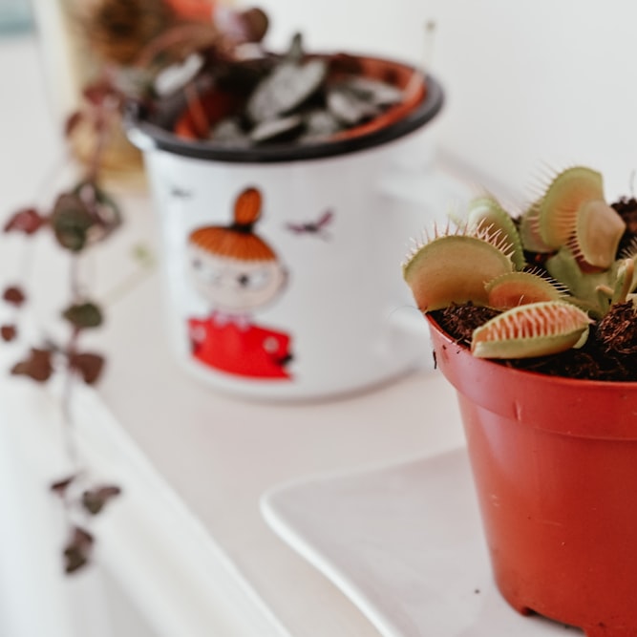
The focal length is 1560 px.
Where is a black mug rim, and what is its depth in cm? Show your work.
Position in the image: (281, 152)
Endpoints: (132, 140), (435, 115)
Span in the image = √((435 - 132)² + (140 - 115)²) = 304 px
Physical span ≈ 9.0 cm
Depth = focal length × physical span / span in the image = 1560 × 9.0 / 304 = 46.2 cm
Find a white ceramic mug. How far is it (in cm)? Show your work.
Position in the image: (294, 255)
Endpoints: (168, 298), (446, 203)
Span in the image = √((446 - 168)² + (298 - 203)²) = 294 px
Physical span ≈ 8.8 cm
Depth = focal length × physical span / span in the image = 1560 × 8.8 / 294 = 46.7 cm
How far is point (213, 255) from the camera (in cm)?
46.5
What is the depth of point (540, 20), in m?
0.529
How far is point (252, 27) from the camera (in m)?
0.493
